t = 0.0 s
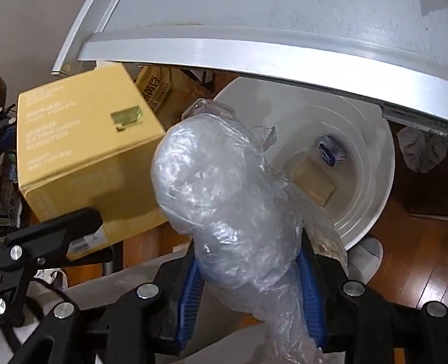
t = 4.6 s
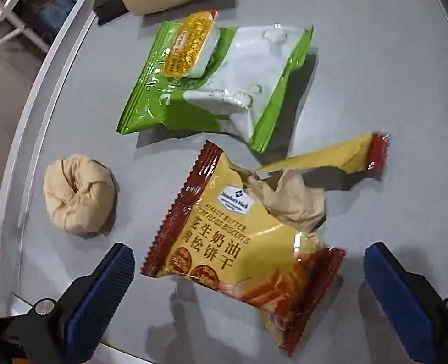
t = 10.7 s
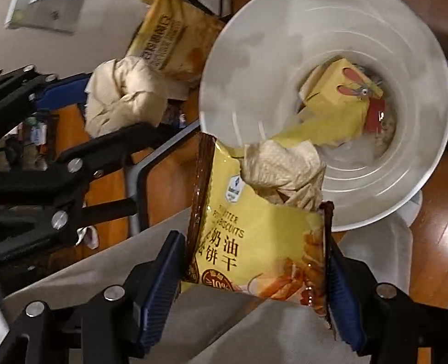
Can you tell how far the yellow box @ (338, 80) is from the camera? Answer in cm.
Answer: 36.2 cm.
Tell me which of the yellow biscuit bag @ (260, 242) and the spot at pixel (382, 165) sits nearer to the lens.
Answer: The yellow biscuit bag @ (260, 242).
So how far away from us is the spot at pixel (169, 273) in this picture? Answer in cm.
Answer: 9.7 cm.
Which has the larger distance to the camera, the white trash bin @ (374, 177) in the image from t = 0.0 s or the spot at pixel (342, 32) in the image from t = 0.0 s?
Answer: The white trash bin @ (374, 177) in the image from t = 0.0 s.
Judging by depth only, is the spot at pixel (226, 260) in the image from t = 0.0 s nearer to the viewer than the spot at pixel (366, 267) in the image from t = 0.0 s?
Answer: Yes.
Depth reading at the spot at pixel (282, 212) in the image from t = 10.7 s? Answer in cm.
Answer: 8.6 cm.
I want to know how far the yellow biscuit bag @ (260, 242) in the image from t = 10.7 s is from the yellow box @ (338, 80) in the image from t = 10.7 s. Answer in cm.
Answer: 35.5 cm.
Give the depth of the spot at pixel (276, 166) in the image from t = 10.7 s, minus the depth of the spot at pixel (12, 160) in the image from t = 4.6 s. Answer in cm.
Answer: -10.7 cm.
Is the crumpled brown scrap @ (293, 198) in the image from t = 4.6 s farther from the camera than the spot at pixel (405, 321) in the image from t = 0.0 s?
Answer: Yes.
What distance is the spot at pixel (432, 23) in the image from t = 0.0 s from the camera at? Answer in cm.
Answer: 8.3 cm.
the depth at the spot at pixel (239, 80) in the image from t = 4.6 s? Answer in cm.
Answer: 14.4 cm.
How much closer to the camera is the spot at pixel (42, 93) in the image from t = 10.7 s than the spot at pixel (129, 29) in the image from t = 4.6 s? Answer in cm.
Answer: 8.7 cm.
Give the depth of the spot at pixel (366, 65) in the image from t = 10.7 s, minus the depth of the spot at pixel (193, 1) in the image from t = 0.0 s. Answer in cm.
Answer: 21.3 cm.
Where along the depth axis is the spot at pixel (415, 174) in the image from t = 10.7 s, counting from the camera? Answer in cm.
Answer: 21.7 cm.
